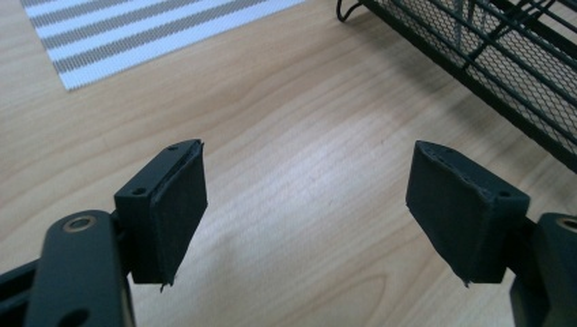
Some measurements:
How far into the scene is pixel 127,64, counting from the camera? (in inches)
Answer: 7.0 in.
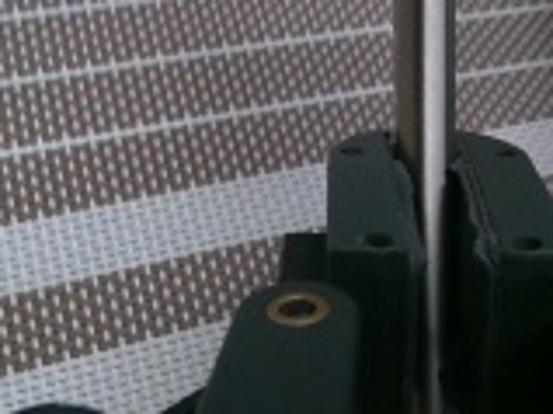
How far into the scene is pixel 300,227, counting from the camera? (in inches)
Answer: 4.9 in.
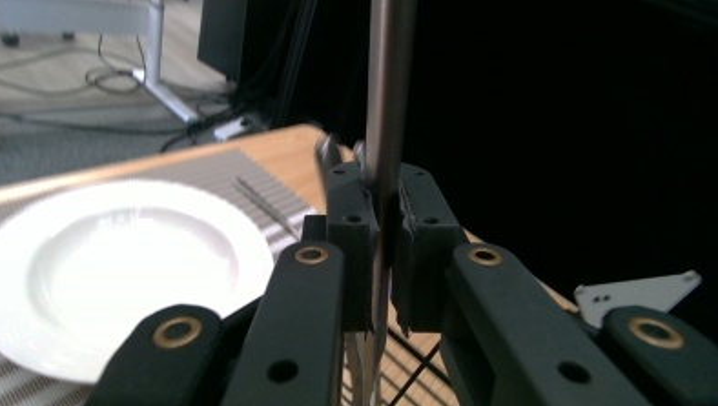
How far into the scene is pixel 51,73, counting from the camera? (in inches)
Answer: 66.1 in.
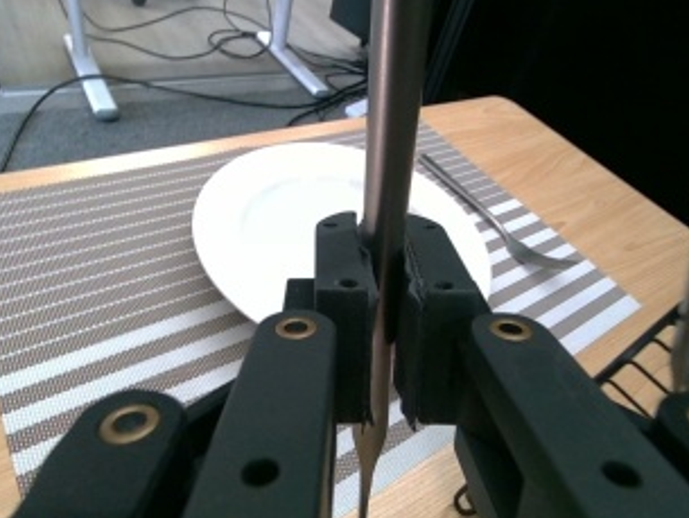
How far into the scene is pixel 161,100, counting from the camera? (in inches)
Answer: 61.8 in.
